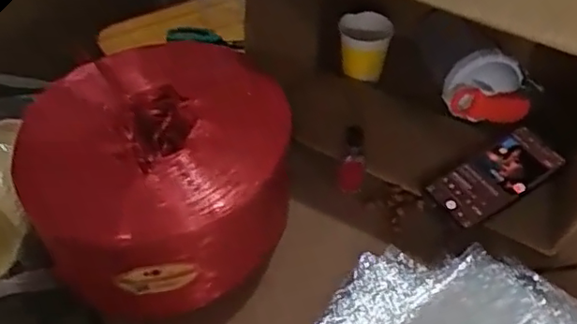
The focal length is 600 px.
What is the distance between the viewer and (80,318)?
591mm

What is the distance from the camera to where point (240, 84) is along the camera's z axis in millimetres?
704

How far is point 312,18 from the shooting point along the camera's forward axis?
1.08 m

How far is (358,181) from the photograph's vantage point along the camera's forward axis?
0.67 metres

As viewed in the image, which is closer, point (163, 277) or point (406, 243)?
point (163, 277)

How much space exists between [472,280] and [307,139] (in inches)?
11.02

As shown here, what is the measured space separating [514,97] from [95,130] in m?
0.48

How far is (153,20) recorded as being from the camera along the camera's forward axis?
94.2cm

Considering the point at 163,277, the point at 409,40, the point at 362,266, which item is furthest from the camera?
the point at 409,40

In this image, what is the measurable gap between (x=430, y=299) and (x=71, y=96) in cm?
43.3

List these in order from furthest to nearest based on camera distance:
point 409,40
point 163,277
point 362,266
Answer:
point 409,40
point 362,266
point 163,277

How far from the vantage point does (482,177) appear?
67.1 cm

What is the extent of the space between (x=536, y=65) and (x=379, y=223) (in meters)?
0.29

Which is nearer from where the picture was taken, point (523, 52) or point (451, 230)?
point (451, 230)

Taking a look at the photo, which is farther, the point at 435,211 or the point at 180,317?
the point at 435,211

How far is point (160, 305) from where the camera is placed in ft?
1.94

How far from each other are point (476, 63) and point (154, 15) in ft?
1.63

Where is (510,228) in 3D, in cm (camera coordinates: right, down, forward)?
(24.0, 7.2, 64.5)

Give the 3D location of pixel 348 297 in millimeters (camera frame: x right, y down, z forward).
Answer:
(60, 134, 592)

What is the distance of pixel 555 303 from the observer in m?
0.55

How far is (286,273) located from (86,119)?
10.98 inches

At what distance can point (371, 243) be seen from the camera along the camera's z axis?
66.5cm

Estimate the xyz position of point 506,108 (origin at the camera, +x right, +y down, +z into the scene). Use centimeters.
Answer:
(26.4, -6.5, 72.2)
